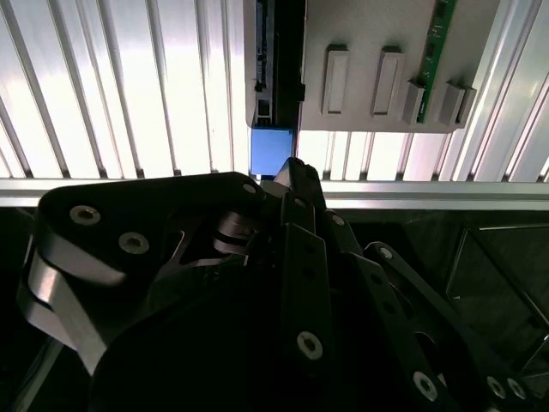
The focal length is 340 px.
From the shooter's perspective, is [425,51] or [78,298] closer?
[78,298]

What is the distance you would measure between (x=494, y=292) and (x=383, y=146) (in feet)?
4.70

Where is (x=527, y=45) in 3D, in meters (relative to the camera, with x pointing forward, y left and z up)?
(0.294, -0.223, 0.139)

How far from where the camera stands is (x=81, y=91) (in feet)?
1.03

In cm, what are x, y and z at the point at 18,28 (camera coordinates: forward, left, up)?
(28.5, 21.6, 14.8)

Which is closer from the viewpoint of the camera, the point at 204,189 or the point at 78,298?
the point at 78,298

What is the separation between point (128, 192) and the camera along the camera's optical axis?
8.7cm

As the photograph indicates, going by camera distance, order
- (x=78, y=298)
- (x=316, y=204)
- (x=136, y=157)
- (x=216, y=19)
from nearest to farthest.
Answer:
(x=78, y=298) → (x=316, y=204) → (x=216, y=19) → (x=136, y=157)

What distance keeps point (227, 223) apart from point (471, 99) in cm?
27.8

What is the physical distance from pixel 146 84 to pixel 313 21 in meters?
0.16

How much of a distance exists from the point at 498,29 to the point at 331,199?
0.703 ft

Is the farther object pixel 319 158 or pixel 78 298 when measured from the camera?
pixel 319 158

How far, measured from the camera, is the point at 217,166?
35.9 cm

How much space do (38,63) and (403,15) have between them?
0.32 m

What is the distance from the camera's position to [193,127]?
0.34 m

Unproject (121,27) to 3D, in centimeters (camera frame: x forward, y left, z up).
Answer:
(28.5, 12.9, 15.0)

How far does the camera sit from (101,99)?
31.8cm

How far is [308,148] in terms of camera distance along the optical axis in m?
0.35

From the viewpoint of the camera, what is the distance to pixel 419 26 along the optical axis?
28.1 cm

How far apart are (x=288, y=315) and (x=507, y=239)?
146.8 centimetres

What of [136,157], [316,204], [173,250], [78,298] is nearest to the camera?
[78,298]

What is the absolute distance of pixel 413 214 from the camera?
1.36 metres

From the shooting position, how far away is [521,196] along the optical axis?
37.9 cm
